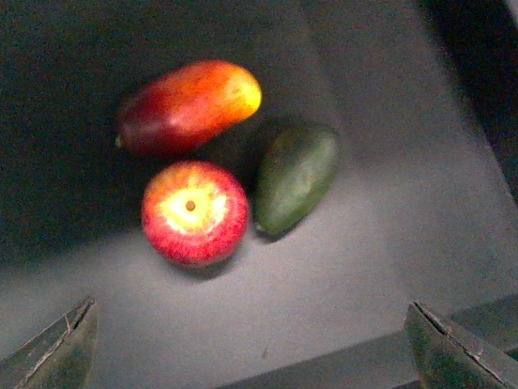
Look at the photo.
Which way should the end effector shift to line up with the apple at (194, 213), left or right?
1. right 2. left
2.
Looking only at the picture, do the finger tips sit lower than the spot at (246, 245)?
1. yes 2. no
1.
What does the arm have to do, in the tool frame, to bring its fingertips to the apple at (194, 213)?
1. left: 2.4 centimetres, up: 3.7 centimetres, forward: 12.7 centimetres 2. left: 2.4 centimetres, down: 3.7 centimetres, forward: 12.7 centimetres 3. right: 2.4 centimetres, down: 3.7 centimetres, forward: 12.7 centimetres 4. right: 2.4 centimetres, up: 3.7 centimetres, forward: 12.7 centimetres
2.
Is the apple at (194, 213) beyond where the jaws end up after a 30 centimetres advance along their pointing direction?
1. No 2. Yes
1.
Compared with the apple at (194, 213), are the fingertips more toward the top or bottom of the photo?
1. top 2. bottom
2.
